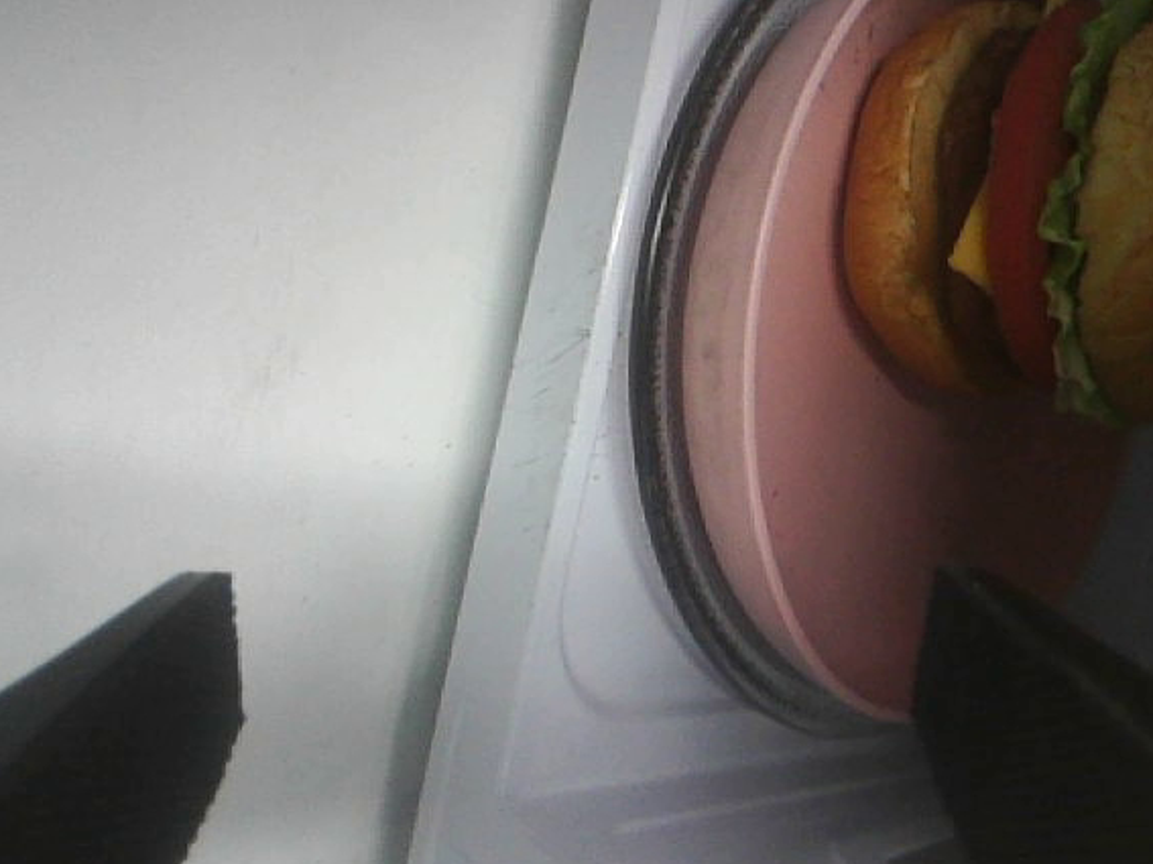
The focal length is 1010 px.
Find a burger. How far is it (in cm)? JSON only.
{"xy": [1038, 212], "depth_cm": 21.9}
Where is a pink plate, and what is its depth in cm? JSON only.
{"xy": [844, 480], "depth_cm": 28.0}
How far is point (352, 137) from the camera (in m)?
0.240
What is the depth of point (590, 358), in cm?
22.9
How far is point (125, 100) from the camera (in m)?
0.208
